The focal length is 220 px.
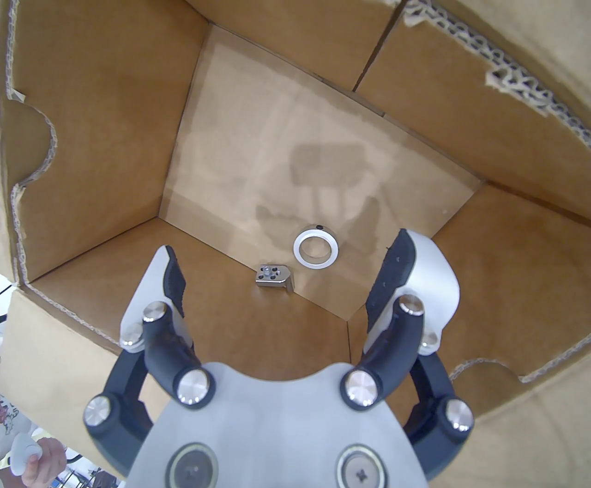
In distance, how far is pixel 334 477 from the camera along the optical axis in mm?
43

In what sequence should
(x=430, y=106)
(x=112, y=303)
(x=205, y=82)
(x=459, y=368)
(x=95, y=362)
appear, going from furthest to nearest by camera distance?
(x=205, y=82), (x=112, y=303), (x=95, y=362), (x=459, y=368), (x=430, y=106)

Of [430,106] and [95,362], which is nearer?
[430,106]

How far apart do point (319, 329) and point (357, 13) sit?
268 mm

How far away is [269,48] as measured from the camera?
0.181 metres

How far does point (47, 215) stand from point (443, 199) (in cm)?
33.2

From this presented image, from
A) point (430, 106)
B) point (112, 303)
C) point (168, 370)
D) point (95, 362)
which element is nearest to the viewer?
point (168, 370)

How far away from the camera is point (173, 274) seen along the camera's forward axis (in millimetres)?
98

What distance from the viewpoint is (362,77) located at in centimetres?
13.2

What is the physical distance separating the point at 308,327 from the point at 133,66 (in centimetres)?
28.4

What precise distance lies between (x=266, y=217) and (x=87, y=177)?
0.160 m

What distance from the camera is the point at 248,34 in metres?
0.170

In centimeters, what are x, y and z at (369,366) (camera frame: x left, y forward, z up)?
(-2.4, 6.1, -3.6)

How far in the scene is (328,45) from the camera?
0.362 feet

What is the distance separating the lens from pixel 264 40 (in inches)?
6.52

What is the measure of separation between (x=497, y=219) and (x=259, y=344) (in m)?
0.234

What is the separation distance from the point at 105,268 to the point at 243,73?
22.0 centimetres

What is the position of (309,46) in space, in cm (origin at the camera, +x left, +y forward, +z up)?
(-1.6, 12.9, 11.9)

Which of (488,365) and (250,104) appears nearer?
(488,365)

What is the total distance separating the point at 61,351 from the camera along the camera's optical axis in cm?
15.9

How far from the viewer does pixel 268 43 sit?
0.166 metres

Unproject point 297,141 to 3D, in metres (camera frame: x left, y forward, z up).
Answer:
(-0.012, 0.215, 0.096)

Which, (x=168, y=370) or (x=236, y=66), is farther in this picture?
(x=236, y=66)
